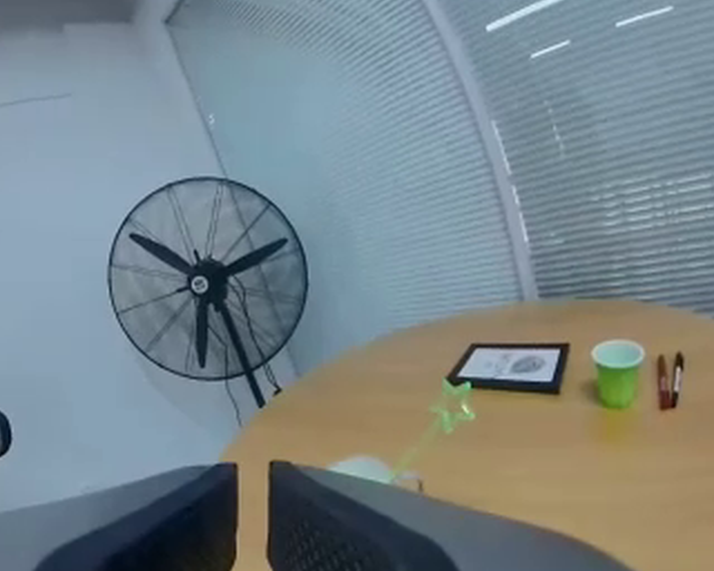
[request] Can you tell how far pixel (496, 375) is from the camera? Reply in plain English.
[reply] The depth is 0.621 m.
[request] I'm wondering how far pixel (228, 400) is from pixel (496, 375). Reply in plain English.
[reply] Roughly 1.295 m in a straight line.
[request] In this image, is pixel (429, 288) over 2.1 m away from the camera? (Y/N)
[reply] N.
[request] Guess how far pixel (228, 400) is from the lens. Reply in plain English.
[reply] 1.501 m from the camera.
[request] Looking at this photo, what's the depth of pixel (253, 433)? Reply in plain English.
[reply] 0.636 m, roughly.
[request] Could you figure out which of pixel (523, 132) and pixel (358, 311) is farther away? Reply in plain English.
[reply] Pixel (358, 311) is more distant.
[request] depth from camera for pixel (70, 478)
Reply in plain English.
[reply] Roughly 0.905 m from the viewpoint.
